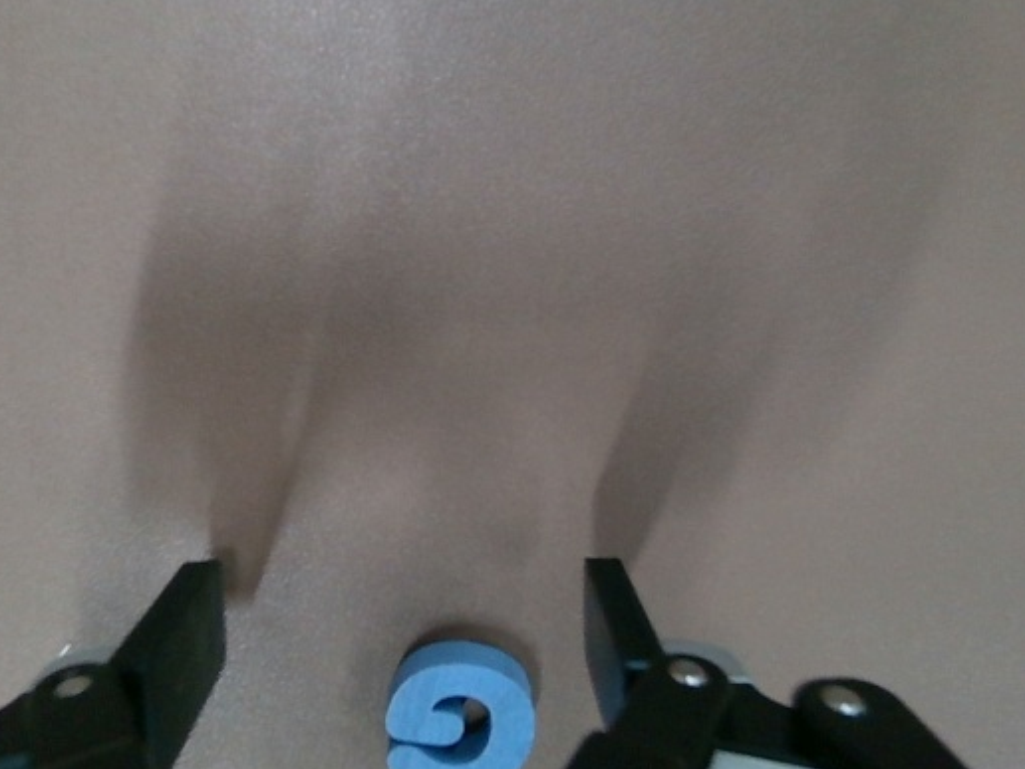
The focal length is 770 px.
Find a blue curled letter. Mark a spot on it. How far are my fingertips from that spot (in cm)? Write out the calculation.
Where the fingertips would meet: pixel (402, 585), depth ≈ 16.4 cm
Blue curled letter: pixel (445, 674), depth ≈ 15.6 cm
Forward = object depth − fingertip depth = 15.6 − 16.4 = -0.8 cm
Right of the fingertips ≈ 0.9 cm
Down from the fingertips ≈ 1.6 cm
Straight-line distance = √(forward² + right² + down²) = √((-0.8)² + 0.9² + 1.6²) = 2.0 cm
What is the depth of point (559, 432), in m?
0.157
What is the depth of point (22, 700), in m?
0.106
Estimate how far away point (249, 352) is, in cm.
15.1
